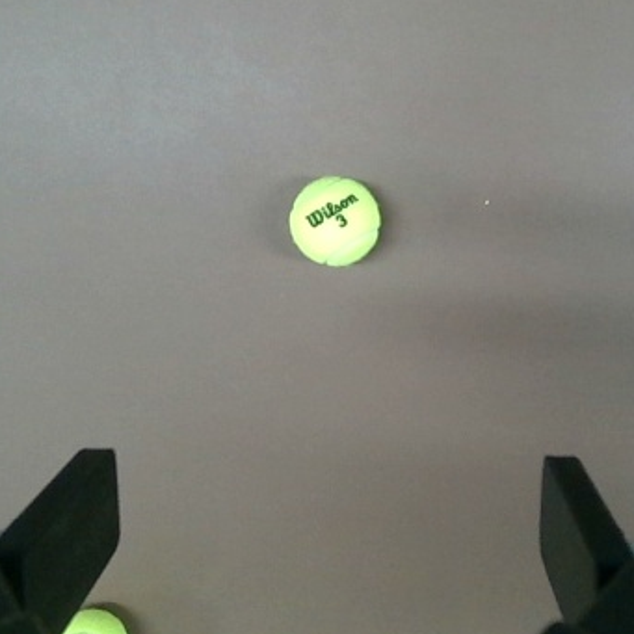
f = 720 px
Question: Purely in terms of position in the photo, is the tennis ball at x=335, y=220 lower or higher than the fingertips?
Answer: higher

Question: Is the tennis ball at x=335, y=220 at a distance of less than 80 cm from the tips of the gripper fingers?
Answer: yes

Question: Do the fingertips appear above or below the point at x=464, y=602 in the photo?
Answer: above

